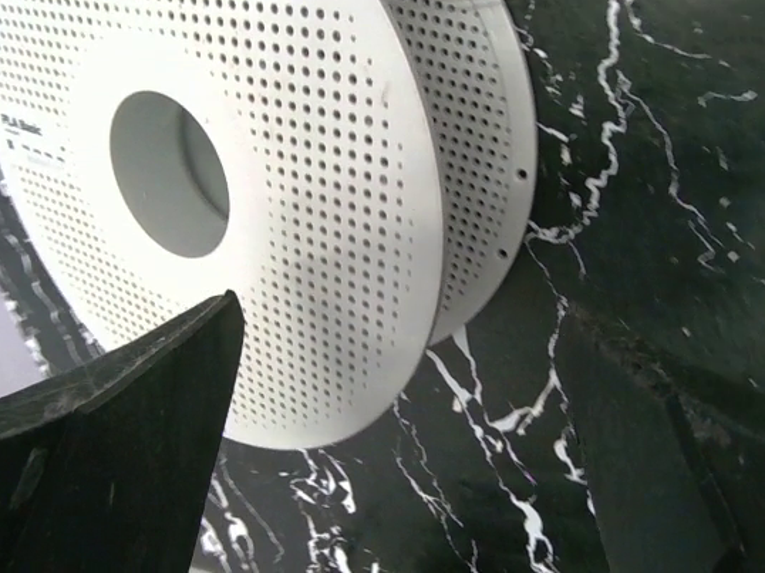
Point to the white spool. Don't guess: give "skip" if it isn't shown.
column 283, row 175
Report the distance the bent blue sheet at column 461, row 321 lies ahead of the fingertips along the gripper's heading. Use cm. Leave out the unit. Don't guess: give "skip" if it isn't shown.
skip
